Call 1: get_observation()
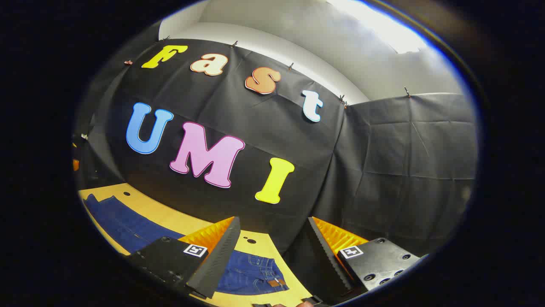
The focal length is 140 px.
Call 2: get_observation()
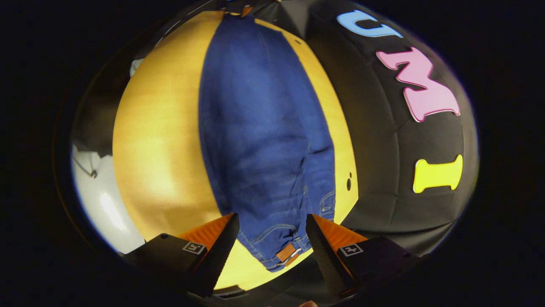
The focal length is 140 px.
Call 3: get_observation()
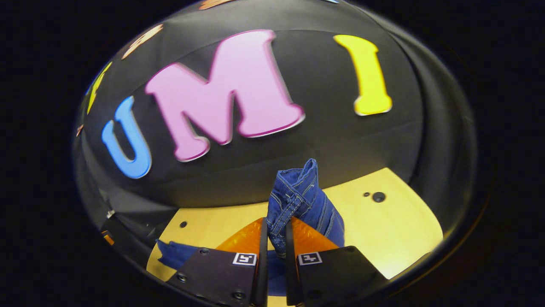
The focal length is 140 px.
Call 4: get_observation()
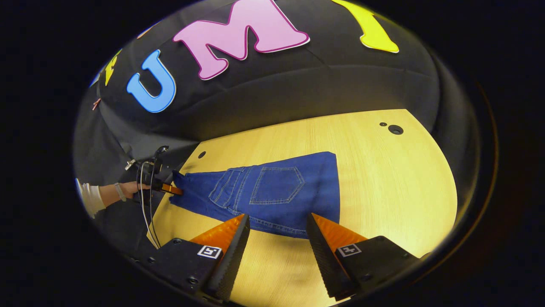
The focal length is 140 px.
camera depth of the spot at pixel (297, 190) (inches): 11
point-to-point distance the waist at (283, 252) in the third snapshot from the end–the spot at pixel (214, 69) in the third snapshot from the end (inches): 15
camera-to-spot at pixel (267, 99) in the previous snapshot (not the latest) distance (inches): 12
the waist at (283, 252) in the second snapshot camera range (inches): 7
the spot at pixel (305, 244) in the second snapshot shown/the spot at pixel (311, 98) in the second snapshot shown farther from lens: spot at pixel (311, 98) in the second snapshot shown
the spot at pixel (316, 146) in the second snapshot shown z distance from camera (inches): 13
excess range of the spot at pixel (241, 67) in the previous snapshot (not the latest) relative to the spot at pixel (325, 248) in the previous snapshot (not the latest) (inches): 8
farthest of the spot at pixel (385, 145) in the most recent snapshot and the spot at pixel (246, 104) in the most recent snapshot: spot at pixel (246, 104) in the most recent snapshot
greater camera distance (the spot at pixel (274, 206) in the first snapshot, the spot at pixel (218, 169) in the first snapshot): spot at pixel (274, 206) in the first snapshot
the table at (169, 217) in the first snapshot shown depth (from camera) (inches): 21
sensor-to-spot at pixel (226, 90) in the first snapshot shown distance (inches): 29
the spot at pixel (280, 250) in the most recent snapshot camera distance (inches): 8
